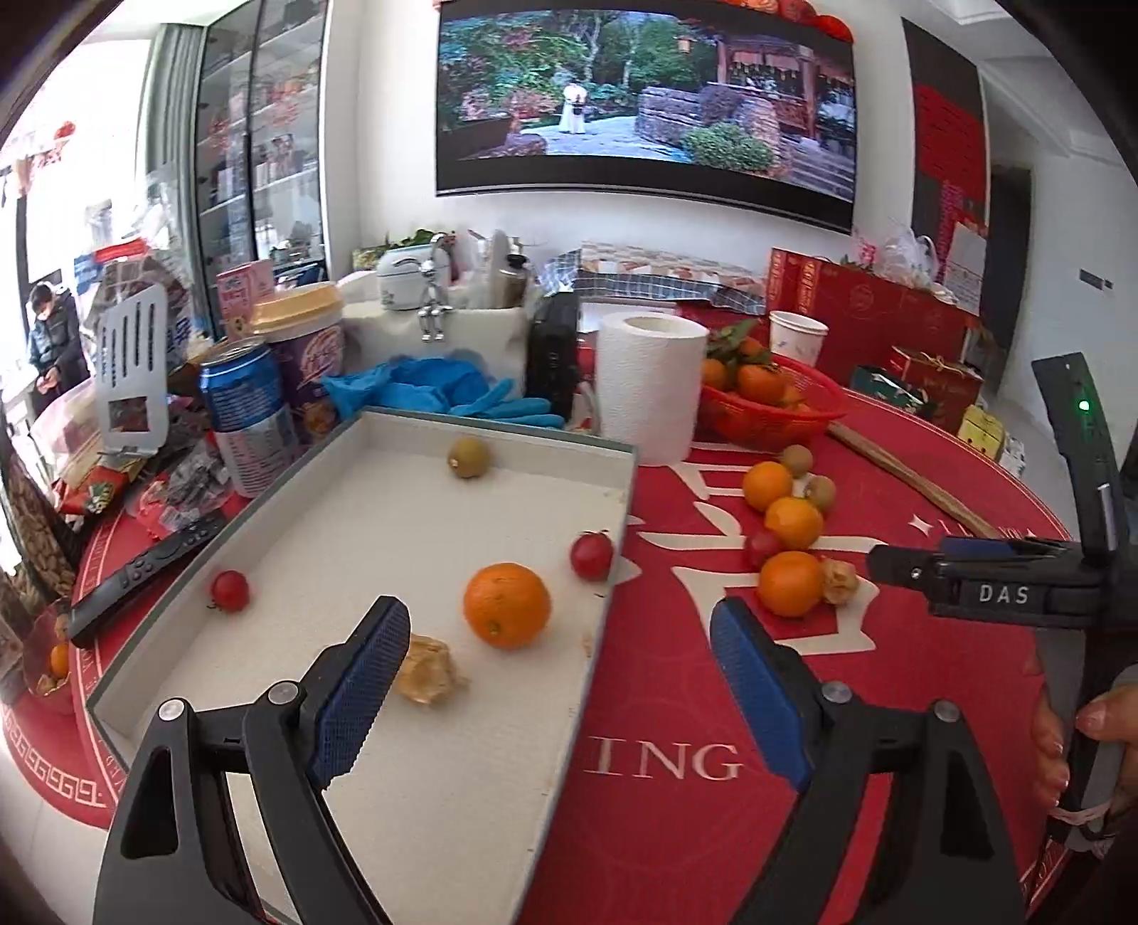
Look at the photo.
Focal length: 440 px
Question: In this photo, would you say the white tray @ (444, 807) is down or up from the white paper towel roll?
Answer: Down

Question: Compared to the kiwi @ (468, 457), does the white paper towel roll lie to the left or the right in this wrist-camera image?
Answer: Right

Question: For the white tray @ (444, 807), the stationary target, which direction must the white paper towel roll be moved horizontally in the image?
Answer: Left

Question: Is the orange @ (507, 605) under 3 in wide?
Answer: Yes

